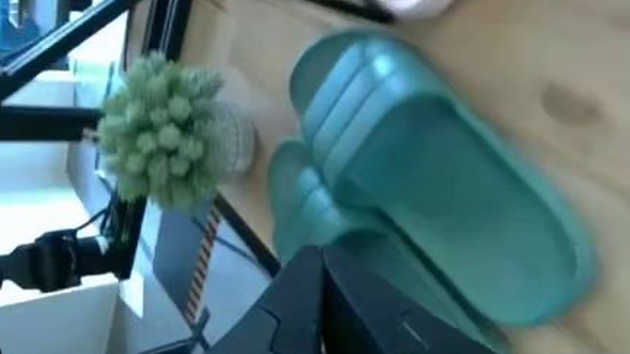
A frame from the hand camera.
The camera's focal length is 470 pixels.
From the lens, the surface at (543, 114) is about 289 millimeters away.
From the lens, the surface at (581, 124) is about 275 millimeters away.
From the lens, the surface at (32, 165) is about 3100 millimeters away.
From the lens, the surface at (181, 150) is about 413 millimeters away.
From the lens, the surface at (45, 60) is about 488 millimeters away.
From the lens, the surface at (613, 91) is about 264 millimeters away.
The camera is separated from the surface at (324, 61) by 371 millimeters.
